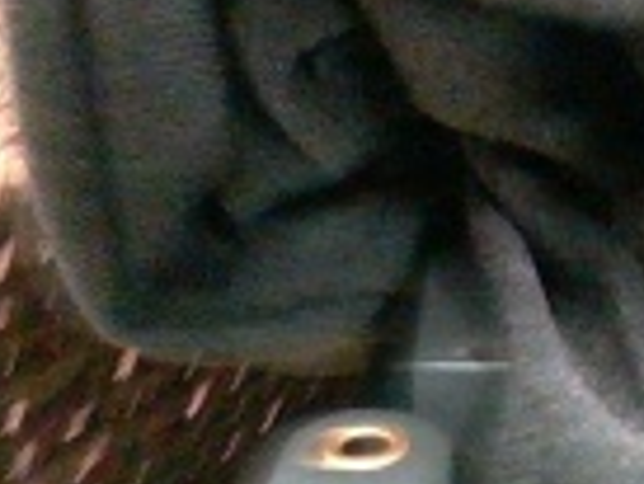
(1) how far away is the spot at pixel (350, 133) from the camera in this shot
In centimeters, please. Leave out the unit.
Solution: 9.8
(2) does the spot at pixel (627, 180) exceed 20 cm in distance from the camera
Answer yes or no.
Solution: No
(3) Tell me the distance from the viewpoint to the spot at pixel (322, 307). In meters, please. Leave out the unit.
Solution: 0.102
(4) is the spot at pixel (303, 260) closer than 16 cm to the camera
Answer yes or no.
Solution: Yes
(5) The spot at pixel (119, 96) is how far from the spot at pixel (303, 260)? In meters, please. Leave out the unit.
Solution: 0.022
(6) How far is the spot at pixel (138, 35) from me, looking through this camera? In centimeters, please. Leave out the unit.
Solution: 9.0
